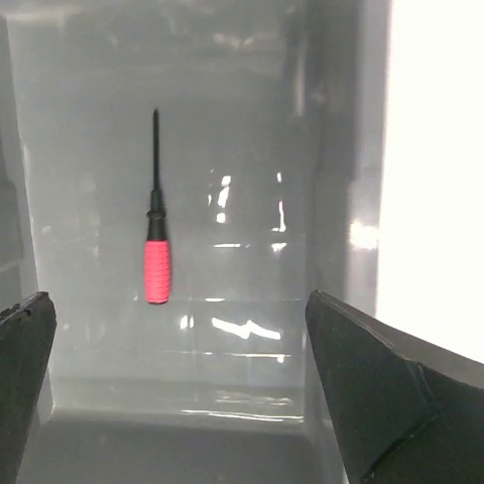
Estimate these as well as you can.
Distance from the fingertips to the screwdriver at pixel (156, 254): 22 cm.
